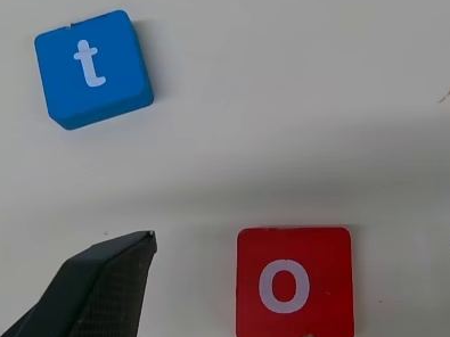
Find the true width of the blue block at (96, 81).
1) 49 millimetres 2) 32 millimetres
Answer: 2
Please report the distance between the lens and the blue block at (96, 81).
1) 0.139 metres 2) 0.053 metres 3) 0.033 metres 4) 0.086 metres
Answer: 1
